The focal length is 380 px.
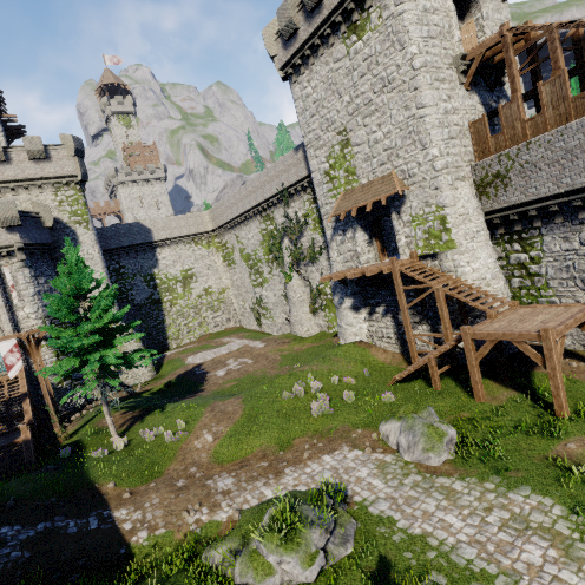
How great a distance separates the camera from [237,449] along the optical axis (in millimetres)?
17000

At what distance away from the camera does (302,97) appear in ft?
84.9

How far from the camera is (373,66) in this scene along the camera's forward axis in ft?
68.7

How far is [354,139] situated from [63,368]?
2085 centimetres

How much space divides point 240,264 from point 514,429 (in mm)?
36328

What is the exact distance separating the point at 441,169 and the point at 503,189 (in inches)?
120

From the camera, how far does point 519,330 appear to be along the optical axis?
14.3 m

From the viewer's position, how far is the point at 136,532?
1231 centimetres

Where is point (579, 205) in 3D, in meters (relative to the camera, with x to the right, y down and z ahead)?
(11.75, -3.53, 16.25)

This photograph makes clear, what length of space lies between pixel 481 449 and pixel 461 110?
16700 millimetres

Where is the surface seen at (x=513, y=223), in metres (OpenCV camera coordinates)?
(11.00, -3.41, 19.57)

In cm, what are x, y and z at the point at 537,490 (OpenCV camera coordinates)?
(675, 549, 1068)

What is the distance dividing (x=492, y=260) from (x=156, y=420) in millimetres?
20365

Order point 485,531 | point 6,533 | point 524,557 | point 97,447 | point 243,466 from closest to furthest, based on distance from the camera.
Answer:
1. point 524,557
2. point 485,531
3. point 6,533
4. point 243,466
5. point 97,447

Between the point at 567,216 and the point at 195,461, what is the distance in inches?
773

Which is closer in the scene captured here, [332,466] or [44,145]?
[332,466]

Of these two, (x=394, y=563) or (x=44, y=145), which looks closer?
(x=394, y=563)

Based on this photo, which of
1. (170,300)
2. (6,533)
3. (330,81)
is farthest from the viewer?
(170,300)

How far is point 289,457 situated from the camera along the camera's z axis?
15.8 m

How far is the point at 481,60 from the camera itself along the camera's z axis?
1985 cm

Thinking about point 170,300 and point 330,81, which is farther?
point 170,300

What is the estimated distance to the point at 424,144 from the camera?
19.7 m

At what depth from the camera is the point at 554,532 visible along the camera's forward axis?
9.35 m
